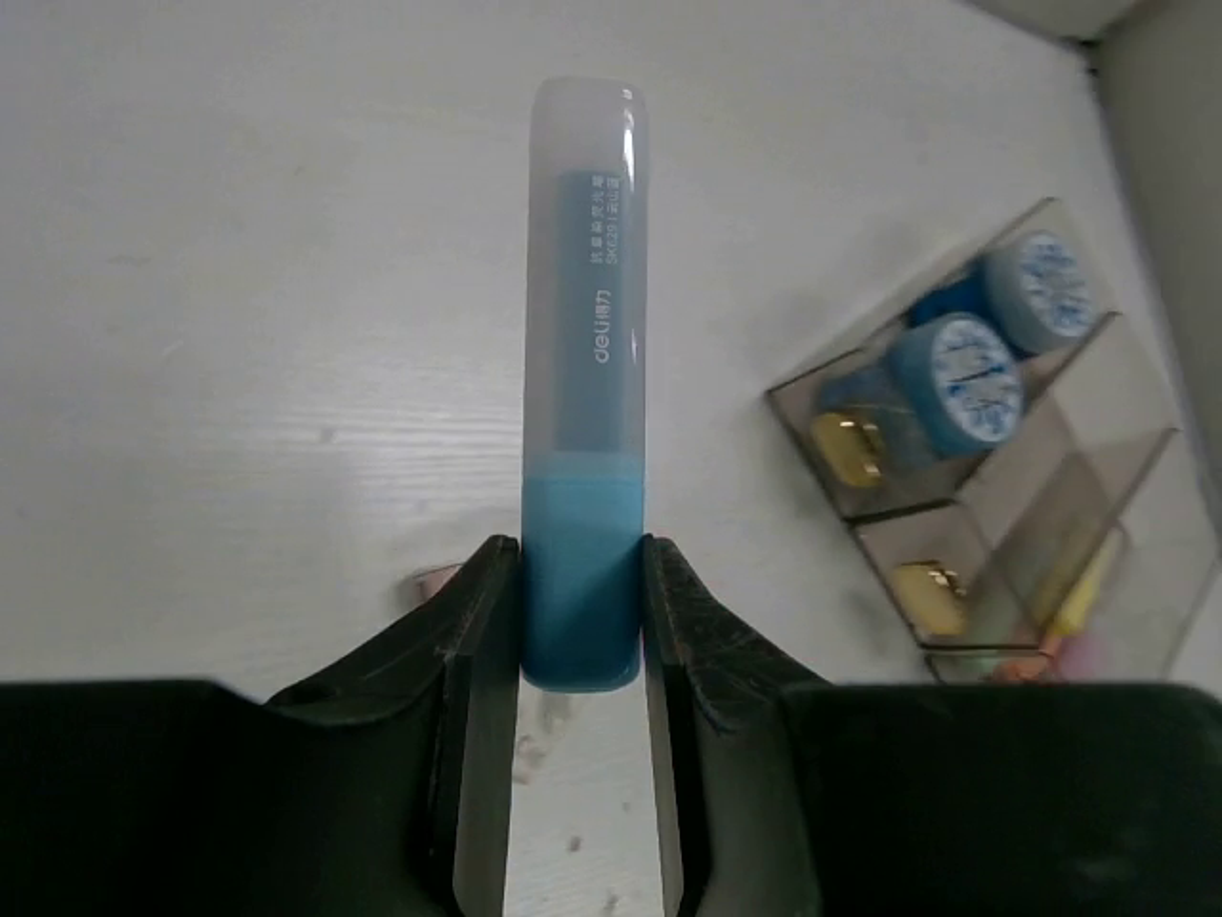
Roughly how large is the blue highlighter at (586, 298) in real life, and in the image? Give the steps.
True size ≈ 11.9 cm
Edges: (578, 691), (592, 80)
Apparent size = √((592 − 578)² + (691 − 80)²) = 611 px
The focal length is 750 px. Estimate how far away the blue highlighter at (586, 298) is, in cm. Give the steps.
Distance = focal length × true size / apparent size = 750 × 11.9 / 611 = 14.6 cm
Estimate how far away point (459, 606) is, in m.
0.103
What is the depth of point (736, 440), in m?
0.353
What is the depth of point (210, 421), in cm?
24.4
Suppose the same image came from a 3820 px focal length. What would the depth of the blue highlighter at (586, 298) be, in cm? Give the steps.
Distance = focal length × true size / apparent size = 3820 × 11.9 / 611 = 74.4 cm
